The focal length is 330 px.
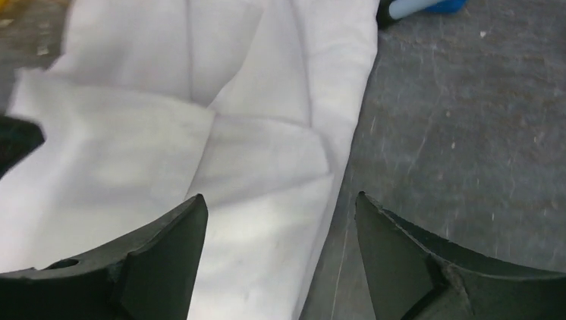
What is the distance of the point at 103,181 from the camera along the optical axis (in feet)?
0.783

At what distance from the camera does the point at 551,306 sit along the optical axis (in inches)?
1.76

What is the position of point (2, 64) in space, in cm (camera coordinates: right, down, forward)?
(-25.0, -8.6, 29.2)

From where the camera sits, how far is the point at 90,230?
240 mm

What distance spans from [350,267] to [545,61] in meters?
0.228

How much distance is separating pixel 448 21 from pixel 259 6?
0.156 metres

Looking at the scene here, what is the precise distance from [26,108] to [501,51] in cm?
37.9

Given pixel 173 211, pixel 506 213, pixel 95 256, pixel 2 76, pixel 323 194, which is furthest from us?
pixel 2 76

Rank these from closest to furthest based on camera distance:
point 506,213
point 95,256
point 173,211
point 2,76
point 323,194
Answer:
1. point 95,256
2. point 173,211
3. point 323,194
4. point 506,213
5. point 2,76

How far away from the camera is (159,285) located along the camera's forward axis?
93mm

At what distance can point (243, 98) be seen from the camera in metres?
0.250

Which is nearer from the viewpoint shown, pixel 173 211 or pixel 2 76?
pixel 173 211

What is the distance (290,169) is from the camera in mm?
235

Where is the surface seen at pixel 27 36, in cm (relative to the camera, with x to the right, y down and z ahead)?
(-22.9, -11.0, 29.4)

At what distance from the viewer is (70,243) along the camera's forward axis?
0.243m

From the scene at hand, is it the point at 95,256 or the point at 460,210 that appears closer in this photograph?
the point at 95,256

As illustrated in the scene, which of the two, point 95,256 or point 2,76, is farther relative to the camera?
point 2,76

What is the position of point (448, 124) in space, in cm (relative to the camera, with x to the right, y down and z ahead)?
(13.3, -2.8, 26.2)

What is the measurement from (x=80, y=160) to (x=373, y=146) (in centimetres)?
22.4

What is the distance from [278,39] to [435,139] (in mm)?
147

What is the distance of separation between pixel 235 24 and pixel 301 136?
0.367 feet

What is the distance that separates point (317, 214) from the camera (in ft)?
0.741

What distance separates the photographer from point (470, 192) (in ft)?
0.839
